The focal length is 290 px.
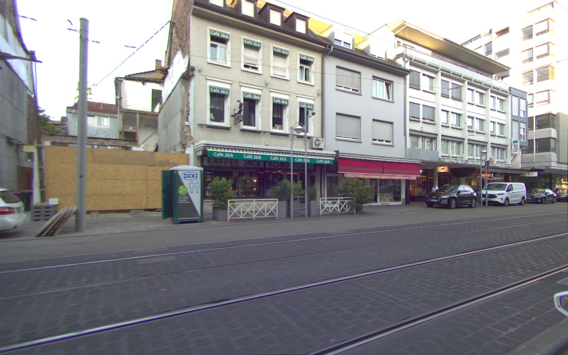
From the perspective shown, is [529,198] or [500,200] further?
[529,198]

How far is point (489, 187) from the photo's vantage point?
24.5 meters

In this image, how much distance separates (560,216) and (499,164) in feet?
67.0

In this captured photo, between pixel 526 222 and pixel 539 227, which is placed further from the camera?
pixel 526 222

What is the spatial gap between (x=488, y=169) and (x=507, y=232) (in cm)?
2692

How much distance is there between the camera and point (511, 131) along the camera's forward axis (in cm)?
3453

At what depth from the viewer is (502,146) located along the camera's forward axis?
34.0 meters

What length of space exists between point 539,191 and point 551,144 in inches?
780

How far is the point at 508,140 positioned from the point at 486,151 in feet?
25.7

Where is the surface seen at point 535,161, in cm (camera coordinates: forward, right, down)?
(4154, 3558, -243)

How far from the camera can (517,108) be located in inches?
1381

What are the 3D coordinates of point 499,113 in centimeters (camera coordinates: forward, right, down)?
(3357, 2455, -730)

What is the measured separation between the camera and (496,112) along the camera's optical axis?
109 ft

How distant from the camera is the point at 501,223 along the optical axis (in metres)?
10.5

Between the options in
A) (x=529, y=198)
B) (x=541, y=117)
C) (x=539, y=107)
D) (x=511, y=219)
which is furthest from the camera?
(x=541, y=117)

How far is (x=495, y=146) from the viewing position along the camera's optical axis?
112 ft

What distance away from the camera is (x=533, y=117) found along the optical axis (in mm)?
42077

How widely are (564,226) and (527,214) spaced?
401 cm

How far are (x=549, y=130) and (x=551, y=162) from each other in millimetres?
4438

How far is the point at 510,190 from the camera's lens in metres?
25.0

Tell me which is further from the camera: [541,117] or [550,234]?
[541,117]

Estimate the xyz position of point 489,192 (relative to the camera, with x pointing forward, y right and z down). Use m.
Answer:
(24.27, 16.96, 0.99)

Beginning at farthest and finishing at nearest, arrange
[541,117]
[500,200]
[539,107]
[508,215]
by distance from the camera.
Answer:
[541,117] → [539,107] → [500,200] → [508,215]
